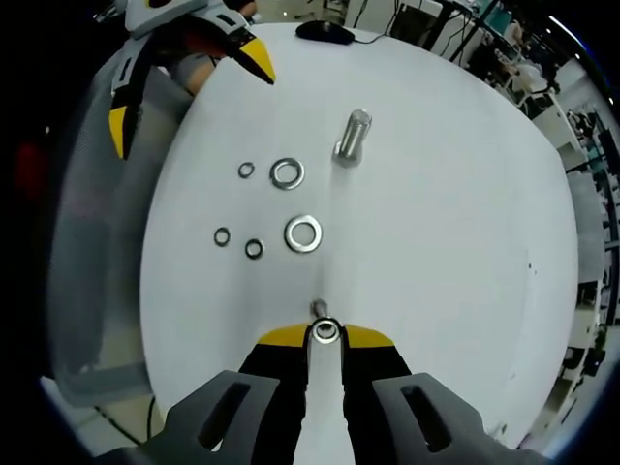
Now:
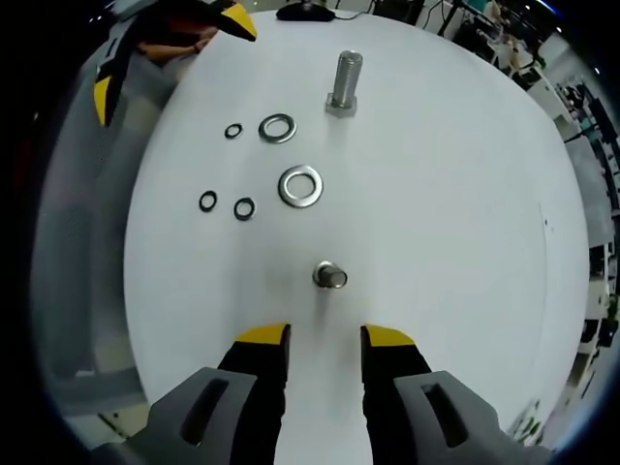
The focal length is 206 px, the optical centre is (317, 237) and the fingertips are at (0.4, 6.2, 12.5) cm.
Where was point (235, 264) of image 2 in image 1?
[244, 295]
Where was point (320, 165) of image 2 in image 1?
[322, 213]
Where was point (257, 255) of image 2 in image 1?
[263, 289]
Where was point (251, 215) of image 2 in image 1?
[259, 255]
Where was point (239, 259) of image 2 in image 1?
[248, 290]
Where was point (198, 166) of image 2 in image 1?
[212, 200]
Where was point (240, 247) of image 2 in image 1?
[248, 282]
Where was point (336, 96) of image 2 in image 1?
[343, 148]
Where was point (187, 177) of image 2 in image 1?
[202, 210]
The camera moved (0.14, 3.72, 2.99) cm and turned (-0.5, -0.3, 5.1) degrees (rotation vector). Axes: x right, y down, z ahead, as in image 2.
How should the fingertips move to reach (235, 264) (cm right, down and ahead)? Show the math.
Same point in image 1: (244, 295)
Lens distortion: too large to triangulate
Depth by eye ≈ 15.0 cm
Right of the camera ≈ -6.3 cm
Down from the camera ≈ 2.1 cm
From the fingertips = (right, down, depth) − fingertips = (-6.3, 2.1, 15.0) − (0.4, 6.2, 12.5) = (-6.7, -4.1, 2.5) cm
Between the fingers? no
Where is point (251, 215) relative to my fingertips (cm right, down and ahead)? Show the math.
Same point in image 1: (259, 255)
Lens distortion: small
With the camera's turn undone = (259, 255) rotated by (0.5, 0.3, -5.1) degrees = (262, 258)
Shift in y = 258 − 215 = 43 px
Pixels from centre = 258 − 237 = 21 px
Depth = (focal length × move down − pixels from centre × move ahead) / shift = (206 × 3.72 − 21 × 2.99) / 43 = (766.32 − 62.79) / 43 = 703.53 / 43 = 16.4 cm
Right of the camera ≈ -5.5 cm
Down from the camera ≈ -1.8 cm
From the fingertips = (right, down, depth) − fingertips = (-5.5, -1.8, 16.4) − (0.4, 6.2, 12.5) = (-5.9, -8.0, 3.9) cm
Between the fingers? no
